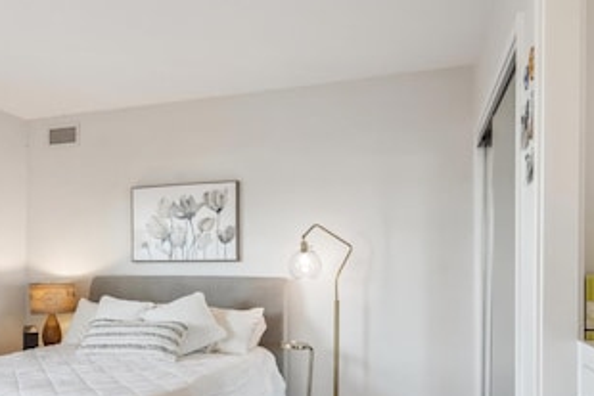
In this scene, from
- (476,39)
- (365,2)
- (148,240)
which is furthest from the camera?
(148,240)

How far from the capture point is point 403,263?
4209 mm

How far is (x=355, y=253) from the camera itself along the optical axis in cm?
428

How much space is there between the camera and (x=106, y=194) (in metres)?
4.72

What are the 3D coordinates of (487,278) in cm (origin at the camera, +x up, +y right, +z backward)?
(-47, 102, -339)

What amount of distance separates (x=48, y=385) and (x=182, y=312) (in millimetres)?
1477

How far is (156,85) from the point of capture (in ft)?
14.0

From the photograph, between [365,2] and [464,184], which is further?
[464,184]

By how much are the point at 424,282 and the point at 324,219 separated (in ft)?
2.70

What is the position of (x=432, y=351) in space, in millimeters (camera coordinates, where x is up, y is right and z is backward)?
(-1077, 909, -4079)

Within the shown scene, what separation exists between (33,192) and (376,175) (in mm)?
3016

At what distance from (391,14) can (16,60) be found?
2.34 metres

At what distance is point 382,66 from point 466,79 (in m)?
0.58

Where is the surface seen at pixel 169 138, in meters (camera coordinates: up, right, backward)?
(0.50, -1.07, -4.68)

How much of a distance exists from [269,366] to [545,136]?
2.57 meters

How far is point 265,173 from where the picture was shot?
447 cm

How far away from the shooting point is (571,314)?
66.1 inches

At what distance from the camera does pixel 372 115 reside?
4403mm

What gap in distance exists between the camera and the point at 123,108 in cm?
478

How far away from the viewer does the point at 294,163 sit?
4.45 meters

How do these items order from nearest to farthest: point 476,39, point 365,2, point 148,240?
point 365,2 → point 476,39 → point 148,240

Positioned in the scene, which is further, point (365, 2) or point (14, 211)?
point (14, 211)

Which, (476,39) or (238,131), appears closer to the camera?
(476,39)
